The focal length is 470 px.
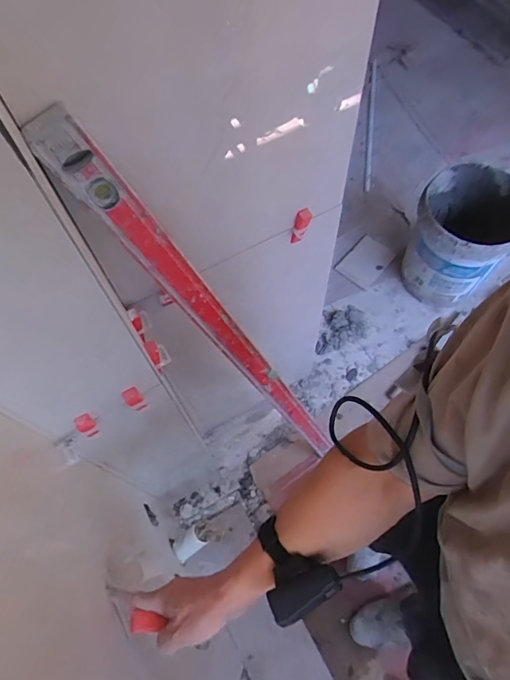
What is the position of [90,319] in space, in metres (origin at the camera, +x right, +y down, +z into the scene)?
(-0.169, -0.021, 0.482)

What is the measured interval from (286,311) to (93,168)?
102.5 centimetres

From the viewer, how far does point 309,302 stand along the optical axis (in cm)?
144.8

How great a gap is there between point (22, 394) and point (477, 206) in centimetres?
132.8

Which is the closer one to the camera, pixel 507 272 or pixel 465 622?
pixel 465 622

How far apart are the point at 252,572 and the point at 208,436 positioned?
86.9cm

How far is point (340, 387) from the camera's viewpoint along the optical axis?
1.420 m

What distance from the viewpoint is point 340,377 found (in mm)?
1438

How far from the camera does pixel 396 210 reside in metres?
1.688

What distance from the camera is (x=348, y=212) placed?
1.735 m

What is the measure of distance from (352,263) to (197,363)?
2.228 feet

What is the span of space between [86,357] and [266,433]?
0.905m

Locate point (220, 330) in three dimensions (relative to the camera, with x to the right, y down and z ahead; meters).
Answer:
(-0.053, -0.015, 0.724)

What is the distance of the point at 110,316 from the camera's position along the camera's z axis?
49.3 cm

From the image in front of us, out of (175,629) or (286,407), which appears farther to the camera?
(286,407)

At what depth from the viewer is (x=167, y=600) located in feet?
1.667

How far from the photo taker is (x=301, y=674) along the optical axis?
1.102 meters

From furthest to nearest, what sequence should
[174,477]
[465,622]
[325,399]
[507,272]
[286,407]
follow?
[507,272] → [325,399] → [174,477] → [286,407] → [465,622]

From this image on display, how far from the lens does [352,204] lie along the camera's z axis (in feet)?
5.725

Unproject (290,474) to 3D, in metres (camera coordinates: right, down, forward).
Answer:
(0.099, 0.379, 1.323)

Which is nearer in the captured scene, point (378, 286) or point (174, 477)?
point (174, 477)

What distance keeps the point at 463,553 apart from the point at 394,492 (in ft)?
0.239

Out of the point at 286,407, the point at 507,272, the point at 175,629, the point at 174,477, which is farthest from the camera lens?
the point at 507,272
